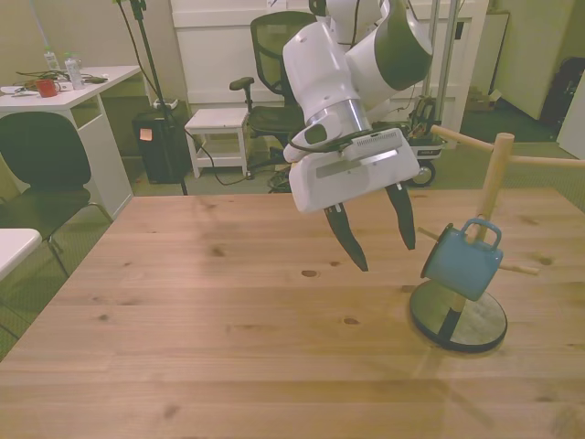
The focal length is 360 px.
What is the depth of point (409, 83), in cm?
51.9
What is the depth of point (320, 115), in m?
0.489
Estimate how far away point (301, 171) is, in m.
0.467
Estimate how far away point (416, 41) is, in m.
0.482
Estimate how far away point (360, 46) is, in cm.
52.8
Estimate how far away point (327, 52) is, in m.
0.489
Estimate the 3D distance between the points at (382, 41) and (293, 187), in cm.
23.4
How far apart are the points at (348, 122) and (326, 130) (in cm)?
3.3
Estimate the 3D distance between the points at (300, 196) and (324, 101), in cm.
13.5
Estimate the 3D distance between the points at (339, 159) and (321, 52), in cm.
14.7
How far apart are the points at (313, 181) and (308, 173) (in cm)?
1.3
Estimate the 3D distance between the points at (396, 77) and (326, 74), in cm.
10.3
